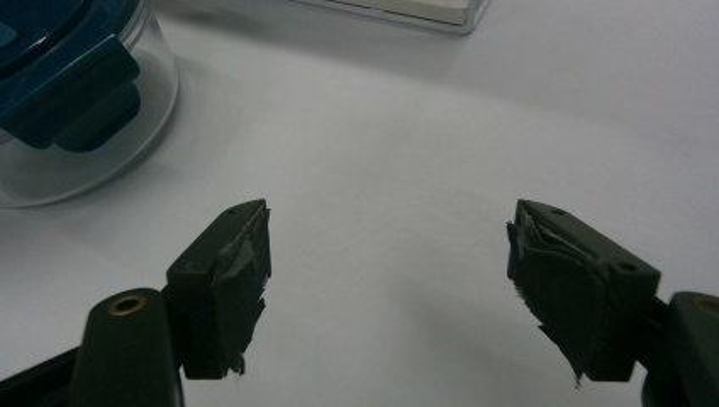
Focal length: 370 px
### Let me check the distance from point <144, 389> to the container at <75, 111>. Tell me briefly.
13.4 cm or so.

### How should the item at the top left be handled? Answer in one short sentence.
Hold it steadily by its clear sides, and avoid pulling on the blue lid's clip so it doesn't come open.

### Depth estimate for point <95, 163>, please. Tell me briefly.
Roughly 19.1 cm.

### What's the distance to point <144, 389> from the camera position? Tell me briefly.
Around 4.8 cm.

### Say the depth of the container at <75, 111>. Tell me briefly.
Somewhere near 13.8 cm.

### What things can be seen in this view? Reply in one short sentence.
There are two dark gripper fingers, a clear container with a blue lid, and the edge of a pale object with a clear rim, all over a white surface.

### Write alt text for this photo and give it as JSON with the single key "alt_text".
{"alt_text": "Two dark gripper fingers with worn pads held open over a white surface, with part of a clear container with a blue lid at the upper left."}

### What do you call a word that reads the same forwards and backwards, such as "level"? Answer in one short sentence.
A word that reads the same in both directions is called a palindrome.

